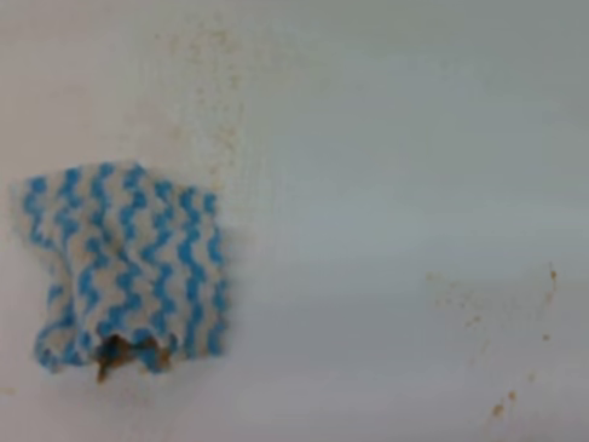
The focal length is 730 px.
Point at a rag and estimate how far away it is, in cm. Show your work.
Location: (125, 264)
Endpoints: (50, 279), (224, 255)
Apparent size = sqrt((224 - 50)^2 + (279 - 255)^2) = 176 px
Real size: about 7.1 cm
Depth = focal length * real size / apparent size = 730 * 7.1 / 176 = 29.4 cm
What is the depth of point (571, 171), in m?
0.370
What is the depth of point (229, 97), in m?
0.414
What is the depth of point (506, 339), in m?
0.296
